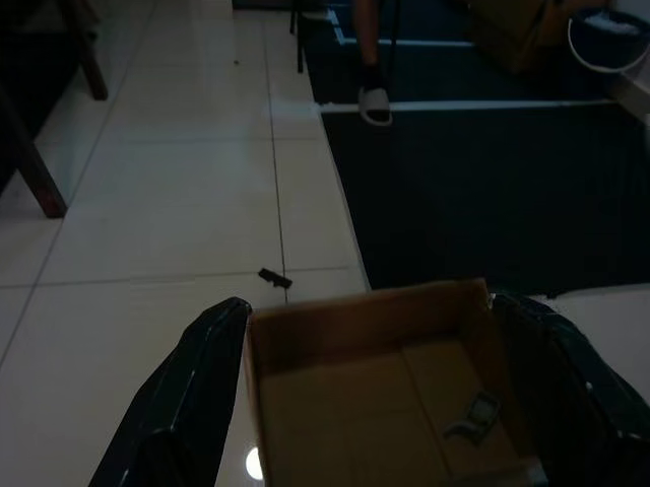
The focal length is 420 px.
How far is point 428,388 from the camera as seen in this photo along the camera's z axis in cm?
78.9

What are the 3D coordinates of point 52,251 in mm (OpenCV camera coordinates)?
(-631, 16, 943)

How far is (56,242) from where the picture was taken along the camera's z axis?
0.959m

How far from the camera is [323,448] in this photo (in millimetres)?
702

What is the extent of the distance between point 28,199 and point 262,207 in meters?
0.583

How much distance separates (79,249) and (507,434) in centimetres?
97.5

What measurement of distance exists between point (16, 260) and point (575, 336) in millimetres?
1118

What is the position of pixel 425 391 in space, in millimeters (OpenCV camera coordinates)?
(181, 278, 784)

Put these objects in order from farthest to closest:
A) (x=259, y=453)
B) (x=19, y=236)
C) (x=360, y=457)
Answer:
(x=19, y=236) → (x=360, y=457) → (x=259, y=453)

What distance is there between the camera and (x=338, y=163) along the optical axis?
1241 mm

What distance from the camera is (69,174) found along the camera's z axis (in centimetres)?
111.3

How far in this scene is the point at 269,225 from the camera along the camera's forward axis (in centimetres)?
105.2

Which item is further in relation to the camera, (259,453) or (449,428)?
(449,428)

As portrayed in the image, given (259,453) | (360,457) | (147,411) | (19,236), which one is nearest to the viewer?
(147,411)

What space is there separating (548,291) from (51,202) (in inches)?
46.98

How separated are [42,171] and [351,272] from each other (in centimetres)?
73.3

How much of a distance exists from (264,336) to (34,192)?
0.664 meters

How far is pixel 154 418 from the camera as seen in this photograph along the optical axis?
0.067m

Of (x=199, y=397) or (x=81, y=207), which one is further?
(x=81, y=207)

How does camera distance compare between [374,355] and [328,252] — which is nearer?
[374,355]

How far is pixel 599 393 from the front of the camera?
0.225 feet

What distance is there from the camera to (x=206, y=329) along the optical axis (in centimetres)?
8.5

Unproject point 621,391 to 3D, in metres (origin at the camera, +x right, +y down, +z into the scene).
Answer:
(0.049, 0.025, 0.069)
